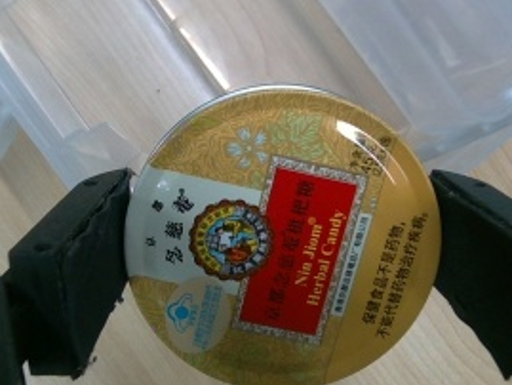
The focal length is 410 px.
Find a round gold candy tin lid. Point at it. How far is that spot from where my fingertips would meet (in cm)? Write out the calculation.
Where the fingertips would meet: pixel (275, 199), depth ≈ 11.2 cm
Round gold candy tin lid: pixel (284, 220), depth ≈ 8.5 cm
Forward = object depth − fingertip depth = 8.5 − 11.2 = -2.7 cm
Right of the fingertips ≈ 0.0 cm
Down from the fingertips ≈ 0.2 cm
Distance = √(forward² + right² + down²) = √((-2.7)² + 0.0² + 0.2²) = 2.7 cm
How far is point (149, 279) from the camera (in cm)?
8.8
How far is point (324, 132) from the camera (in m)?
0.083
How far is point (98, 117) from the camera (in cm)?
24.8
